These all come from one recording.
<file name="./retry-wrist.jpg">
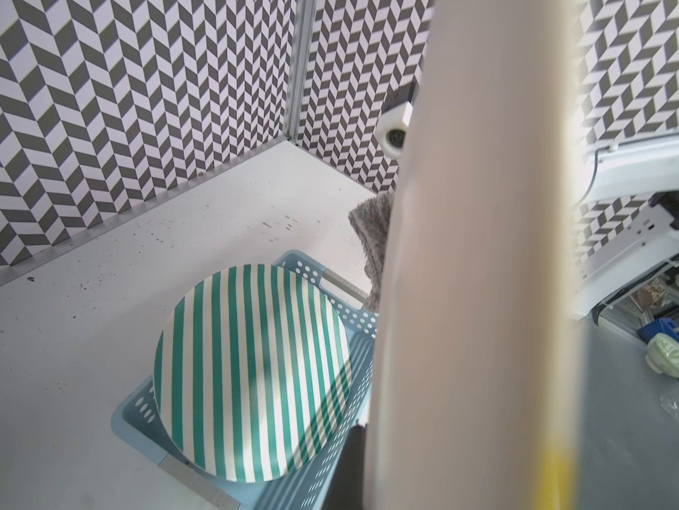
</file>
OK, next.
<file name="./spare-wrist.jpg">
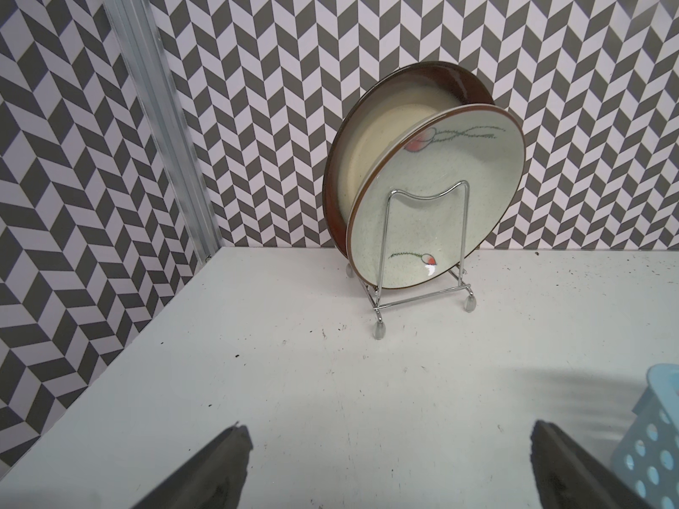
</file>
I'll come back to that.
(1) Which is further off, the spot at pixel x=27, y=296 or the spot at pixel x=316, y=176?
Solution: the spot at pixel x=316, y=176
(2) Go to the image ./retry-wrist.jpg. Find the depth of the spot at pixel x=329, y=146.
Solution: approx. 0.829 m
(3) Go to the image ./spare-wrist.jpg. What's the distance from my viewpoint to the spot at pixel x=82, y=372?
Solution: approx. 0.305 m
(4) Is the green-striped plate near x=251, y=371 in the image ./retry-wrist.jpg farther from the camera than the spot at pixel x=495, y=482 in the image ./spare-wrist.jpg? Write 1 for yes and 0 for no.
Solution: 1
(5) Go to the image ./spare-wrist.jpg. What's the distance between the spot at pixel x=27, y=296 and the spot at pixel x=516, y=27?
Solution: approx. 0.555 m
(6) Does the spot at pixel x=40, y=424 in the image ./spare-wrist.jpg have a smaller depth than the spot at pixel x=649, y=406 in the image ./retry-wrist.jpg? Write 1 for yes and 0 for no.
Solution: 1
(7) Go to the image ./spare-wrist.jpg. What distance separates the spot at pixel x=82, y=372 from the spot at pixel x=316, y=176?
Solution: approx. 0.342 m
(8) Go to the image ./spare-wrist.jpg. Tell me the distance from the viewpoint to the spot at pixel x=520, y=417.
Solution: approx. 0.215 m
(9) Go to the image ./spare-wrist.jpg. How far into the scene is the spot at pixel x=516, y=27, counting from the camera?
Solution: approx. 0.332 m
